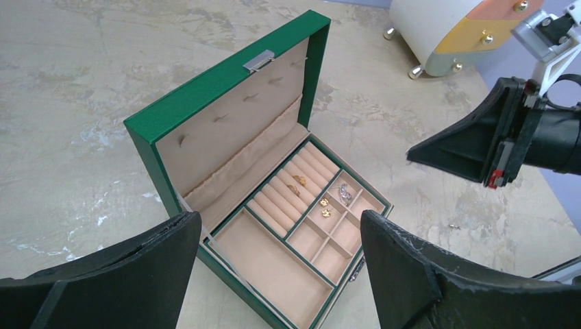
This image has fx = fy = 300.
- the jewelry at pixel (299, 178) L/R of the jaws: right
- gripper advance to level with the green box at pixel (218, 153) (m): 0.133
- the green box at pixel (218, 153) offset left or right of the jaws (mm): left: 70
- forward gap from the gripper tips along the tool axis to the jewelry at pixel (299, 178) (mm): 179
